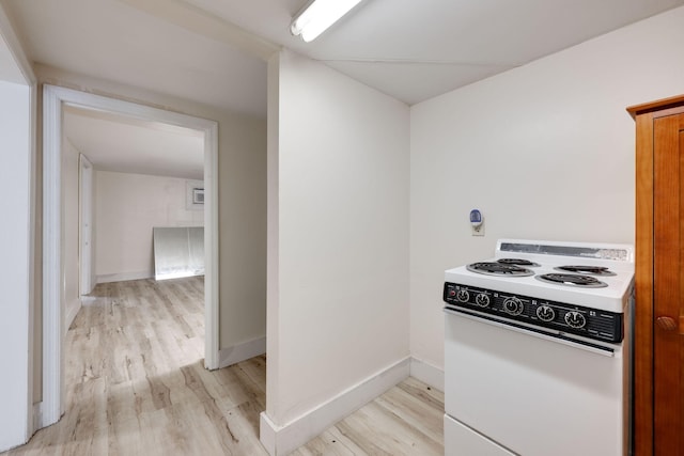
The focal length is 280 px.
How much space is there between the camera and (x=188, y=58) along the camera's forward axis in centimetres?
173

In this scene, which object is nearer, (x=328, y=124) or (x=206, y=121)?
(x=328, y=124)

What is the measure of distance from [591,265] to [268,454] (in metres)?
1.97

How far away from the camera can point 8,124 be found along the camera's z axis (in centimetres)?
156

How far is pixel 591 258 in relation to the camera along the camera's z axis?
1.44 meters

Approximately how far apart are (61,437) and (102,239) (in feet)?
17.0

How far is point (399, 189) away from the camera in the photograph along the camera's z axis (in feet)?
7.44

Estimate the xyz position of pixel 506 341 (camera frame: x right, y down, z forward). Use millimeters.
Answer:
(689, 476, 1188)

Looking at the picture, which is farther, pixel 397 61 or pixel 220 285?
pixel 220 285

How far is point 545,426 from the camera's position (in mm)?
1079

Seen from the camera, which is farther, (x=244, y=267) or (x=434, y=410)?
(x=244, y=267)

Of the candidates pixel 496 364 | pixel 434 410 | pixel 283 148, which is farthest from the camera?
pixel 434 410

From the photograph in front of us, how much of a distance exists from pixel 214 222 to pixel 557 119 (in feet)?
8.41

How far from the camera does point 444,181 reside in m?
2.15

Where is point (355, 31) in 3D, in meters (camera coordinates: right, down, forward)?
(0.07, -0.99, 1.42)

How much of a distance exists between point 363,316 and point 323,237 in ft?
2.24

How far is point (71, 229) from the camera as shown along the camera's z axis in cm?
351

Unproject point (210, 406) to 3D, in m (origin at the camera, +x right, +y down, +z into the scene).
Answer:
(-0.92, 1.25, 1.97)

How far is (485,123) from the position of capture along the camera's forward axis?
6.31 ft

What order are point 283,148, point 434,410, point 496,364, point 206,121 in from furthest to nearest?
1. point 206,121
2. point 434,410
3. point 283,148
4. point 496,364

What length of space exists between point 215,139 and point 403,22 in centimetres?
180

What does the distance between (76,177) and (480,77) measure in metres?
5.00

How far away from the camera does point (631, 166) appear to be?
140 cm
